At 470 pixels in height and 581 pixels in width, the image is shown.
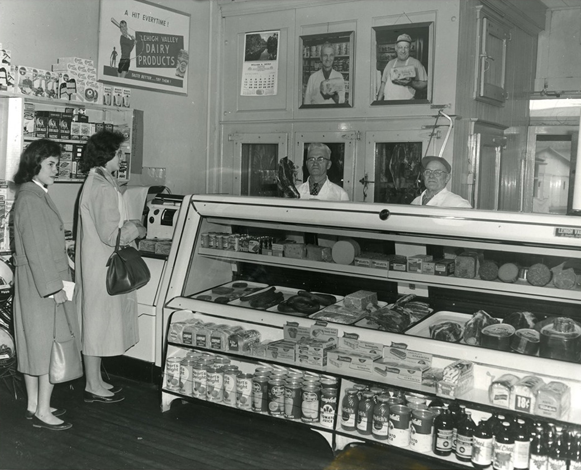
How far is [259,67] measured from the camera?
6.90 meters

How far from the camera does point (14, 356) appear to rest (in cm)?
434

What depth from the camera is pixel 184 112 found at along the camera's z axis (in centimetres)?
671

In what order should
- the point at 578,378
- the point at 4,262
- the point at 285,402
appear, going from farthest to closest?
the point at 4,262
the point at 285,402
the point at 578,378

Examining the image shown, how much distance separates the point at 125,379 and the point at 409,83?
385 centimetres

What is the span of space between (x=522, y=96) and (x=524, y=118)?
0.29 meters

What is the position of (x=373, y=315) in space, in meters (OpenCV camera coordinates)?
(0.46, 0.45, 3.38)

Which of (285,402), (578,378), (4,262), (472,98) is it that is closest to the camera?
(578,378)

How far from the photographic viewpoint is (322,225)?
349cm

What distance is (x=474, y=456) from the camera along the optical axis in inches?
110

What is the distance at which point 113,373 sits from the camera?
451cm

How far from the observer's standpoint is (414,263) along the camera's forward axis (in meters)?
3.31

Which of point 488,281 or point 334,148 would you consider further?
point 334,148

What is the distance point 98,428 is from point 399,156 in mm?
3868

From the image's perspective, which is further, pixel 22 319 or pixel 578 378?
pixel 22 319

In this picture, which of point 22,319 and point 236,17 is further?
point 236,17

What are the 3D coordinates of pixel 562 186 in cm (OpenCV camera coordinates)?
(332, -60, 740)

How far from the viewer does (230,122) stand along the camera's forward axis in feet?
23.3

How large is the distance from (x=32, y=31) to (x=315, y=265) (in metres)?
3.23

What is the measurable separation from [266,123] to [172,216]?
2.54 metres

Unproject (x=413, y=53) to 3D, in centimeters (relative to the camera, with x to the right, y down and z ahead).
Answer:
(122, -179, 598)

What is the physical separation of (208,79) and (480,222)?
479 centimetres

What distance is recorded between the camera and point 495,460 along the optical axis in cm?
275
